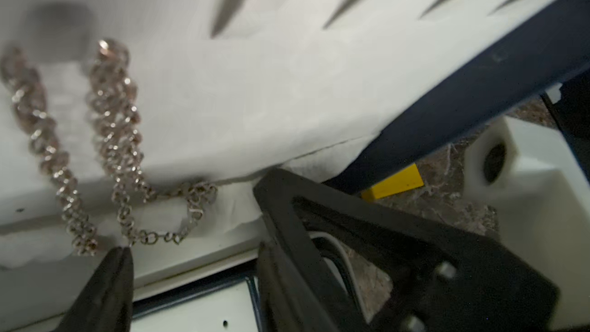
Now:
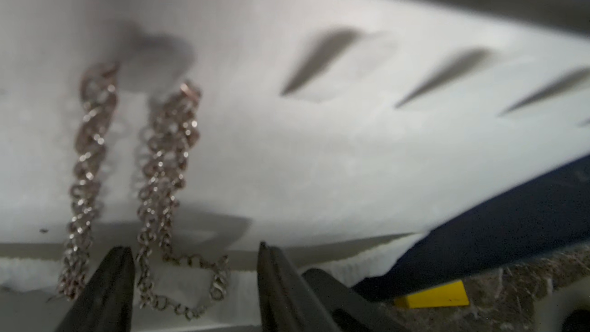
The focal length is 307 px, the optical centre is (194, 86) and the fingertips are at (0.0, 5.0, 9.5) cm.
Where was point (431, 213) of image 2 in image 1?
[379, 115]
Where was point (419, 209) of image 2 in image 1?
[368, 115]
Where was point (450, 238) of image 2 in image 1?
[400, 129]
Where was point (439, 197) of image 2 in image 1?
[383, 100]
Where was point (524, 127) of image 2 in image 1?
[443, 24]
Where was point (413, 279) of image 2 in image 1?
[374, 170]
